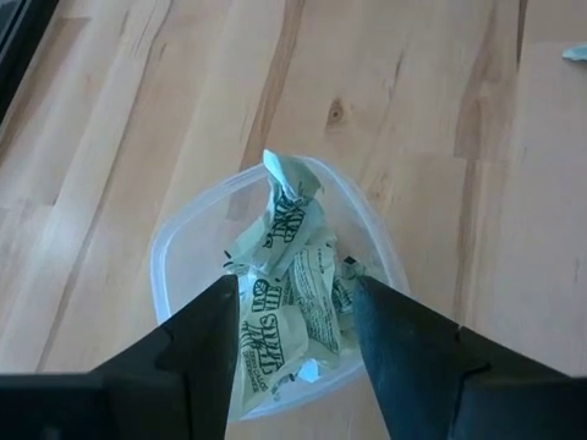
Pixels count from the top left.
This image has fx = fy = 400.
quick q: the spot at pixel [466, 234] under 3 inches from the cam? Reply YES or NO.
NO

Give the depth of the spot at pixel [116, 192] relative to the camera.
Around 9.6 inches

Compute the depth of the spot at pixel [517, 295] in camera coordinates.
Around 6.6 inches

quick check: the spot at pixel [366, 334] or the spot at pixel [462, 49] closer to cam?
The spot at pixel [366, 334]

Q: distance between the spot at pixel [517, 295] and the spot at pixel [462, 49]?
Around 4.9 inches

I'd like to know the distance between the spot at pixel [559, 301] and the spot at pixel [116, 192].
Around 9.3 inches

